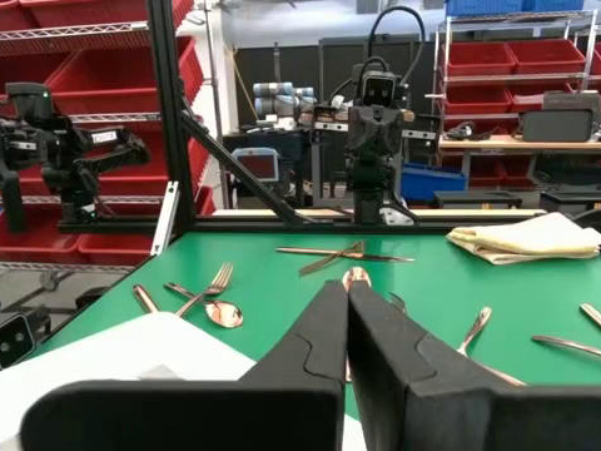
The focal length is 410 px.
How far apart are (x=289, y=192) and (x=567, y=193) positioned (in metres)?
1.928

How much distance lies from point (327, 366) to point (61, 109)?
6.532 feet

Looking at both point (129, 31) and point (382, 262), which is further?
point (129, 31)

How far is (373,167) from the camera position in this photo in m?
0.712

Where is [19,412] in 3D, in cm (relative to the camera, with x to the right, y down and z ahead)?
(-22.0, 14.7, 31.6)

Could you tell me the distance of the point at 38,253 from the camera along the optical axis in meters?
1.870

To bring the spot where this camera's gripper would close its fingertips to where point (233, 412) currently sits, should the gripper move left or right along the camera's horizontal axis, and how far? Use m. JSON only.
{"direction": "left", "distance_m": 0.018}

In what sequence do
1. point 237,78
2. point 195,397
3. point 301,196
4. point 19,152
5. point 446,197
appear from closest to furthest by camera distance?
point 195,397 < point 19,152 < point 446,197 < point 301,196 < point 237,78

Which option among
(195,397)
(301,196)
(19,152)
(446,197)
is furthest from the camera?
(301,196)

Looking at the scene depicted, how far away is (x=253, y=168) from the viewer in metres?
2.772

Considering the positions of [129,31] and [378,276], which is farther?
[129,31]

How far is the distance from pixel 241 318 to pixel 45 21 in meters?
1.724

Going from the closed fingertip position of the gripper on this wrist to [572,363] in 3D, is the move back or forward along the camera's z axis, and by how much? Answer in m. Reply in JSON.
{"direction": "forward", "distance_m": 0.264}

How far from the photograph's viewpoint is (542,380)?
35.4 cm

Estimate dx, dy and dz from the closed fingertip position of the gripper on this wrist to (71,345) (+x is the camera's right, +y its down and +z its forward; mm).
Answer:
(-206, 83, 235)

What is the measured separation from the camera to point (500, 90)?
3.480 metres

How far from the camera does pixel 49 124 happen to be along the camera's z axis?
668 mm

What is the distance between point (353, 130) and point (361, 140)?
2.3 cm

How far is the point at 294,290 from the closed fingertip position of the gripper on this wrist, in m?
0.439

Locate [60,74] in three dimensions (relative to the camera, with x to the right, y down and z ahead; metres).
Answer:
(-1.018, -0.641, 1.720)

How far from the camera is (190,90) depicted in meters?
1.847

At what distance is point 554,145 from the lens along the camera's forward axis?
2.787m

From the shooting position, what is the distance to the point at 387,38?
4214 mm

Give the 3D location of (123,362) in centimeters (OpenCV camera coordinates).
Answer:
(-16.3, 12.6, 37.2)

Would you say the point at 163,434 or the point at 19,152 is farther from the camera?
the point at 19,152

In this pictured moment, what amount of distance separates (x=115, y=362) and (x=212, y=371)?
0.325 ft

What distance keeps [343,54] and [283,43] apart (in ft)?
2.281
